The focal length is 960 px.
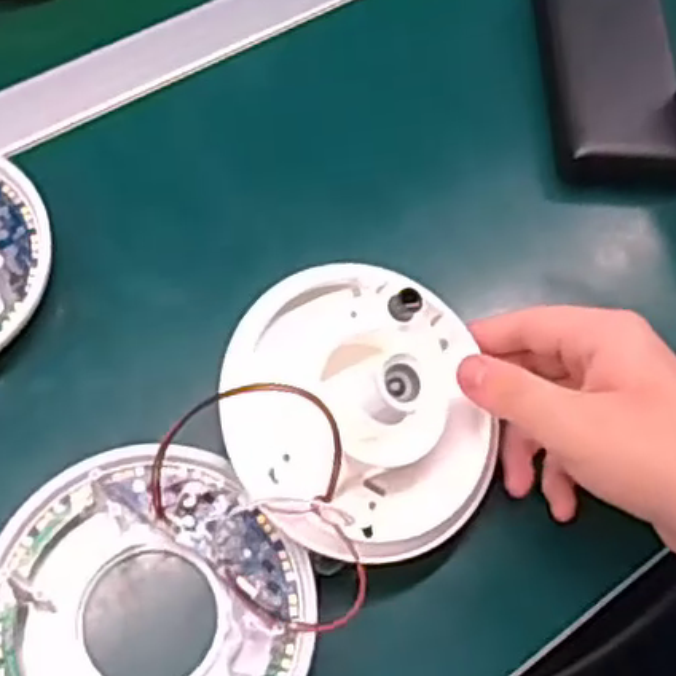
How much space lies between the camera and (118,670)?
1.343ft

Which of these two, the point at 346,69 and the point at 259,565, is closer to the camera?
the point at 259,565

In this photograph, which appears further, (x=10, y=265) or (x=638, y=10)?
(x=638, y=10)

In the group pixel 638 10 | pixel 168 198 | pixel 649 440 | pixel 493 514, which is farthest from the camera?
pixel 638 10

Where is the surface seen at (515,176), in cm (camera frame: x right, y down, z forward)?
(9.9, -9.0, 52.8)

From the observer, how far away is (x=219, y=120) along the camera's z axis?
1.700ft

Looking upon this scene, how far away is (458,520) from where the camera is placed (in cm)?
42.4

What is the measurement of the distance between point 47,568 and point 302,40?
12.42 inches

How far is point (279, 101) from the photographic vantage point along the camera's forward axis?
1.738 ft

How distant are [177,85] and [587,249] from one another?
24.1 cm

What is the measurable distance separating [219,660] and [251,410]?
10.1 cm

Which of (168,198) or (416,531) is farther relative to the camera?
(168,198)

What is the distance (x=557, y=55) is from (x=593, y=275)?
13.6 cm

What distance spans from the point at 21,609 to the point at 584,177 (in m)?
0.349

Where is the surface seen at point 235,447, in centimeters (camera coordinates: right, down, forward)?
(-4.1, 4.3, 39.5)

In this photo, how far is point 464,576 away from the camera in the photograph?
43.0cm

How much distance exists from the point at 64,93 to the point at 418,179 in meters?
0.198

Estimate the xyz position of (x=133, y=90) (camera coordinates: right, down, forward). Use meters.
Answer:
(-0.112, -0.136, 0.515)

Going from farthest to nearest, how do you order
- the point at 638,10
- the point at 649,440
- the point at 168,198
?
the point at 638,10, the point at 168,198, the point at 649,440

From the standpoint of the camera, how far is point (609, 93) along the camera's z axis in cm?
53.2

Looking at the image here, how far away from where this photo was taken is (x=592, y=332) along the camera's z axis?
40.9 centimetres

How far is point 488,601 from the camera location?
0.428 meters

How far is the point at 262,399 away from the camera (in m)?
0.406
